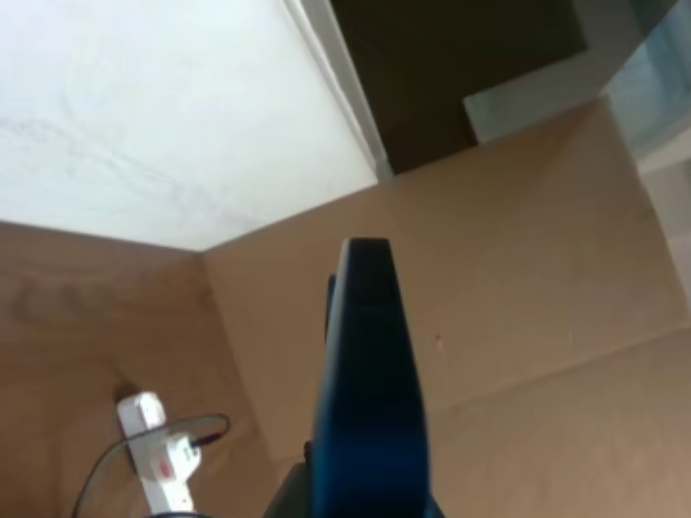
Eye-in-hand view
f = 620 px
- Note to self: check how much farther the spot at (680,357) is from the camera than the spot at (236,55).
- 22.0 in
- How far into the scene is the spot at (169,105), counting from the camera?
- 18.3 in
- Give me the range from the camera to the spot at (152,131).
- 19.7 in
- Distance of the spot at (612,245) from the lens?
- 39.8 in
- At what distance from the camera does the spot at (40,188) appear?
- 21.7 in
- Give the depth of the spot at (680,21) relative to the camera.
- 106.0 in
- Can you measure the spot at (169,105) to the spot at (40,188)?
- 6.8 in
